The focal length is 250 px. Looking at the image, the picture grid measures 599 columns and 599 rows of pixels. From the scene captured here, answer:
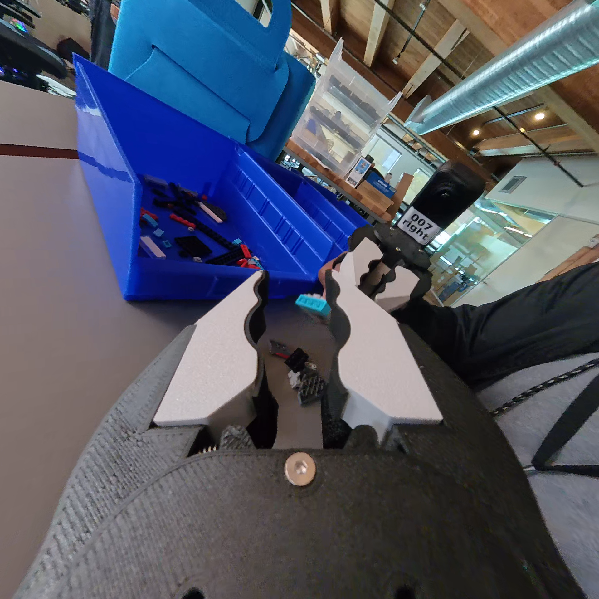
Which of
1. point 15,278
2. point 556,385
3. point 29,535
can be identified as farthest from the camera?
point 556,385

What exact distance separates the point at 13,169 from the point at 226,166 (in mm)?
268

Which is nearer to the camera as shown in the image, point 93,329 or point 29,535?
point 29,535

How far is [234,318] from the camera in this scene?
0.097m

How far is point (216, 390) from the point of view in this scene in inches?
2.75

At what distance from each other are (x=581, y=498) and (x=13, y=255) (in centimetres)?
50.1

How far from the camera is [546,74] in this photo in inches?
83.22

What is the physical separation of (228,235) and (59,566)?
382mm

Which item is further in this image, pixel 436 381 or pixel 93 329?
pixel 93 329

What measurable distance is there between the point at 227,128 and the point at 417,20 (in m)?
5.678

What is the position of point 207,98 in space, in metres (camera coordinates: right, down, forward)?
(-0.167, -0.364, 0.455)

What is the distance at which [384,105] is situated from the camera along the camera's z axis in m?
1.428

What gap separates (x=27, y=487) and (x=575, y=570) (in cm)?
38.1

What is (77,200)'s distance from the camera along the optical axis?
0.260 metres

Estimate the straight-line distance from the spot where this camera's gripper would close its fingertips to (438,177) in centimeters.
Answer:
17.7

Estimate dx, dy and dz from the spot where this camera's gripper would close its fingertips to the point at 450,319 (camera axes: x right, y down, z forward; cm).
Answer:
(26.5, 5.1, 28.7)

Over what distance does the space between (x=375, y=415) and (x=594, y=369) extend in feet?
1.195

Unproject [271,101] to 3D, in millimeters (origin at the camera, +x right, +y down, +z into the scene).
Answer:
(-50, -362, 459)

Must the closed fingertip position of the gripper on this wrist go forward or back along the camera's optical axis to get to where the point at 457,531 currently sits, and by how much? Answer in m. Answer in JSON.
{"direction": "back", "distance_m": 0.110}

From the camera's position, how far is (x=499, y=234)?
4.976 meters

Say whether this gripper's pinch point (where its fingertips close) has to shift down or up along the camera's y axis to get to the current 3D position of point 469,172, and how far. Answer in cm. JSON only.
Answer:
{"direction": "up", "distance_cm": 9.7}

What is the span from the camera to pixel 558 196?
399.6cm

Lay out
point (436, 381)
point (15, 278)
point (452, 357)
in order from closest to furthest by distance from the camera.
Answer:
1. point (436, 381)
2. point (15, 278)
3. point (452, 357)

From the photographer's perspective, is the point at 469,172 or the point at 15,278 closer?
the point at 15,278

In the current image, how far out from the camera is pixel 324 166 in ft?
4.898

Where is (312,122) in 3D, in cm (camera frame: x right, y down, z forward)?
(7.5, -104.4, 148.2)

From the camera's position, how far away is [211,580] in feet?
0.125
